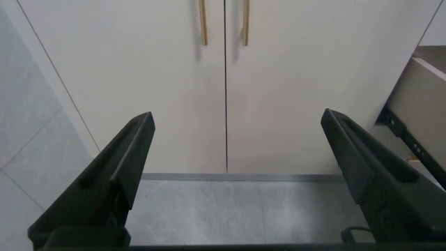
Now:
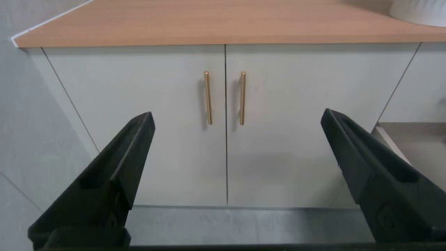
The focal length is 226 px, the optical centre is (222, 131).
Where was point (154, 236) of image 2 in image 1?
[142, 210]
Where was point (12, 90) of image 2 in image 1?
out of view
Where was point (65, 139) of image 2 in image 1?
[25, 69]
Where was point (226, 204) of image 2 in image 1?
[226, 171]
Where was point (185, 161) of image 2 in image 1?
[176, 108]
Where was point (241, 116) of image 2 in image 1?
[244, 31]
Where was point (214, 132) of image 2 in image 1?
[211, 64]
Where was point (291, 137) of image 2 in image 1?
[306, 70]
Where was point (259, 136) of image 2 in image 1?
[266, 69]
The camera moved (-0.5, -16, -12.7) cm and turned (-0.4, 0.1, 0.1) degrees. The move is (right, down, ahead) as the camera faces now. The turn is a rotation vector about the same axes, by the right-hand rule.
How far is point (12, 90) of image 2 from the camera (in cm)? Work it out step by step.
Same point in image 1: out of view, so can't triangulate
Depth ≈ 46.5 cm
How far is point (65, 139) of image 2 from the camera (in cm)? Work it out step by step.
Same point in image 1: (25, 69)
Lens distortion: too large to triangulate
Depth ≈ 60.7 cm
